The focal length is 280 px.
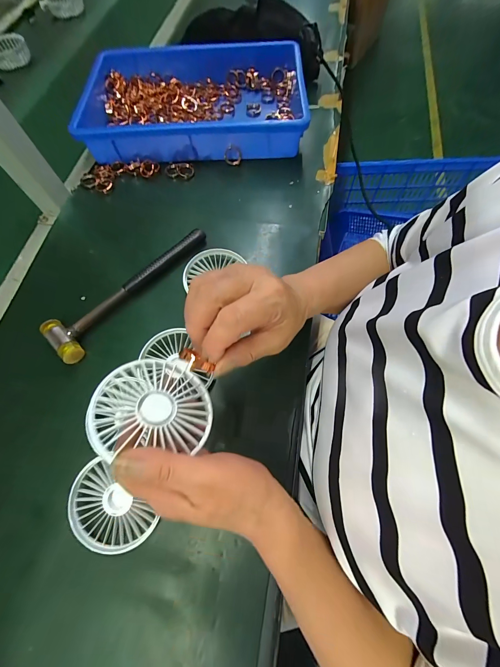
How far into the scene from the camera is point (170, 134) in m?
0.421

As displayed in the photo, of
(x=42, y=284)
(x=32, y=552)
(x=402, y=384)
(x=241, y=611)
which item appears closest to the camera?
(x=402, y=384)

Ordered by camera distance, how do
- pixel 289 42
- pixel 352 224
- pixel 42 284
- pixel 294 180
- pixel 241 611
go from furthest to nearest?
1. pixel 352 224
2. pixel 289 42
3. pixel 294 180
4. pixel 42 284
5. pixel 241 611

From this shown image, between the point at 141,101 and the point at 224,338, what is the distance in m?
0.548

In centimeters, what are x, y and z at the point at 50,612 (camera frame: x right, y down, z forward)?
(-18.1, 25.4, 25.5)

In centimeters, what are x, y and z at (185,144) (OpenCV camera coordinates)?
(-10.1, -29.4, 43.8)

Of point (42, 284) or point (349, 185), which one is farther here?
point (349, 185)

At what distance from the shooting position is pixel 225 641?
0.238 m

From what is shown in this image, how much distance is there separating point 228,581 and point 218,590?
0.011m

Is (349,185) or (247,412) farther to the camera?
(349,185)

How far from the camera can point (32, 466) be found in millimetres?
308

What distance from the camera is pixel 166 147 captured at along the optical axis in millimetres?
442

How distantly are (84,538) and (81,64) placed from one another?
1.124m

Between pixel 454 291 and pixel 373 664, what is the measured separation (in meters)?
0.259

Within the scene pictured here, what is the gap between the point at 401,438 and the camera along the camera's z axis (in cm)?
18.1

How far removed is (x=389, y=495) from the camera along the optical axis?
176 mm

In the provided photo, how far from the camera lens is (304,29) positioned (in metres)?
0.503

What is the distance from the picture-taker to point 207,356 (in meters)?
0.196

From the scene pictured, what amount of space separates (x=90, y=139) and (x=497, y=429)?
0.576m

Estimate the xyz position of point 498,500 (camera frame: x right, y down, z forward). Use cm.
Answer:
(11.5, 7.7, 13.0)

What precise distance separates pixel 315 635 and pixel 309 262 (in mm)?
374

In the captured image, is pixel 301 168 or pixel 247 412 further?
pixel 301 168

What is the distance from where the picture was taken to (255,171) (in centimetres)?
46.5
